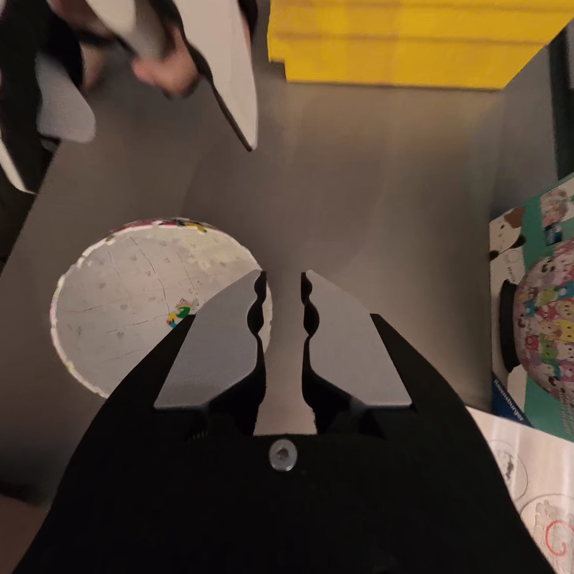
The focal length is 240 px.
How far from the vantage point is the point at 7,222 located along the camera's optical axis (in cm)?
34.0

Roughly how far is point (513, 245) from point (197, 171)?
0.332 metres

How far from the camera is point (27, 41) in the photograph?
0.102 m

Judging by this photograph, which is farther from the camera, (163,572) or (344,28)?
(344,28)

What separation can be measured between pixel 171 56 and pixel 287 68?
20.3 centimetres

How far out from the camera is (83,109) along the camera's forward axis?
0.143 metres

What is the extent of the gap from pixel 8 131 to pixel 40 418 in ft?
0.813

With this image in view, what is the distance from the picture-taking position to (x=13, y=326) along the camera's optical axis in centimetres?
24.1

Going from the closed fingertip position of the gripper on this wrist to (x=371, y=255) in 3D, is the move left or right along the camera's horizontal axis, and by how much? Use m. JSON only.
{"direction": "right", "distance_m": 0.090}

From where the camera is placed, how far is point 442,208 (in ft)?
0.865

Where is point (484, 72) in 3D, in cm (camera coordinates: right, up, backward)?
(22.5, 24.4, -27.4)

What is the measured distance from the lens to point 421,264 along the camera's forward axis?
0.250 m

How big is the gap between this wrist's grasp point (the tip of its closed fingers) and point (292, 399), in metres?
0.136

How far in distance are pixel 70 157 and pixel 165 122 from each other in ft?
0.385

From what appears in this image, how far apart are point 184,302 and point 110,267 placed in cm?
7.1

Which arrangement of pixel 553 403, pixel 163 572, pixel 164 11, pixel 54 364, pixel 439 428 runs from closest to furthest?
pixel 163 572, pixel 439 428, pixel 164 11, pixel 553 403, pixel 54 364

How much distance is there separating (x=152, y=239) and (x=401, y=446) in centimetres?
17.5

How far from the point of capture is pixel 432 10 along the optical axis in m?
0.222

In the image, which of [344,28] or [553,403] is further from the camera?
[344,28]

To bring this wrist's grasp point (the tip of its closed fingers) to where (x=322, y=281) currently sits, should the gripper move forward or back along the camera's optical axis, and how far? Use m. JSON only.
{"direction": "back", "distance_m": 0.029}

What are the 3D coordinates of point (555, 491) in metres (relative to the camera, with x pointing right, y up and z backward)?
(0.225, -0.171, -0.202)

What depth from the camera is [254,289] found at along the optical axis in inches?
4.37

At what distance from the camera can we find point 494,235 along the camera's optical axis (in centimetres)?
24.8

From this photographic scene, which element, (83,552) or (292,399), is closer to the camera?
(83,552)

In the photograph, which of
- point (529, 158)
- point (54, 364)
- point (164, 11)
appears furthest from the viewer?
point (529, 158)

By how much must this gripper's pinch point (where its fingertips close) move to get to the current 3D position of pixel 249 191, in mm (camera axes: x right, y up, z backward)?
(-41, 101, -126)

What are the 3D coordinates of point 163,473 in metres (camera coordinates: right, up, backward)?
(-0.024, -0.037, -0.047)
